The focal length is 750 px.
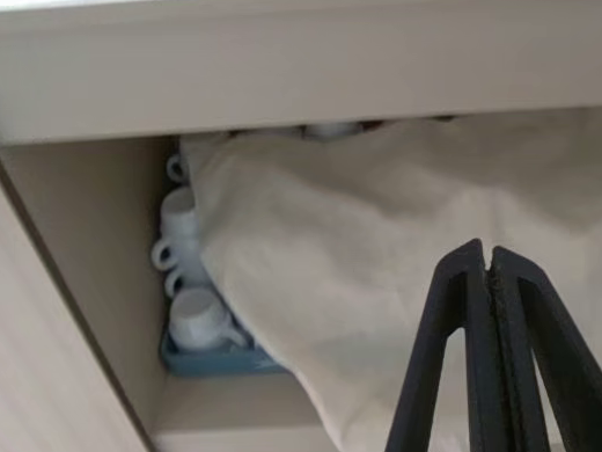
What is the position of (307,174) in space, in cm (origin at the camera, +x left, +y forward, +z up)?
(-1.1, 85.8, 5.7)

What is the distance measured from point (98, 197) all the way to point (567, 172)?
486 mm

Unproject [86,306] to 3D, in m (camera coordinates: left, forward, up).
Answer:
(0.201, 0.758, -0.078)

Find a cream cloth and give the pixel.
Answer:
(560, 260)

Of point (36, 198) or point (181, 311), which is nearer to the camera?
point (36, 198)

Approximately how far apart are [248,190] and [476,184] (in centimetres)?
25.3

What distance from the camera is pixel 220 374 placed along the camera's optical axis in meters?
0.917

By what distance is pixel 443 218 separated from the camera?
784 millimetres

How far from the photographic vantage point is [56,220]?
2.359 feet

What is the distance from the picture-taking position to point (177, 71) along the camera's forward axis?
570 mm

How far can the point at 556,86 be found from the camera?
0.540 m

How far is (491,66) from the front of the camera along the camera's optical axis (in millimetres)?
537

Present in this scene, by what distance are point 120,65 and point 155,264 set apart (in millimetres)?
395

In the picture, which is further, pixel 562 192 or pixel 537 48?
pixel 562 192

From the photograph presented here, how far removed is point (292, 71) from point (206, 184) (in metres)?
0.351

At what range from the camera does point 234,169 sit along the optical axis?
87.6cm

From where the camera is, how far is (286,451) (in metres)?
0.870

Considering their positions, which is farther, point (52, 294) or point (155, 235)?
point (155, 235)
